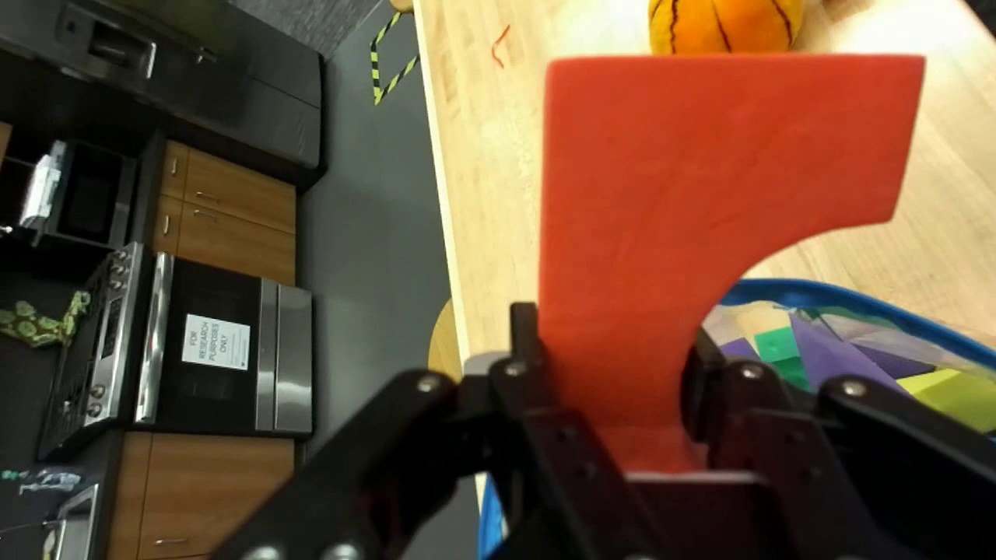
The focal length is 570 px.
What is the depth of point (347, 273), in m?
2.45
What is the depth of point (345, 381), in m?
2.29
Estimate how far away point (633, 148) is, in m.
0.12
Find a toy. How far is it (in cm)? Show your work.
Location: (696, 26)
Edges: (650, 27), (800, 27)
Span in pixels = 800 - 650 = 150 px
Real span ~ 12.6 cm
Distance from the camera = focal length * real span / span in pixels = 570 * 12.6 / 150 = 47.9 cm
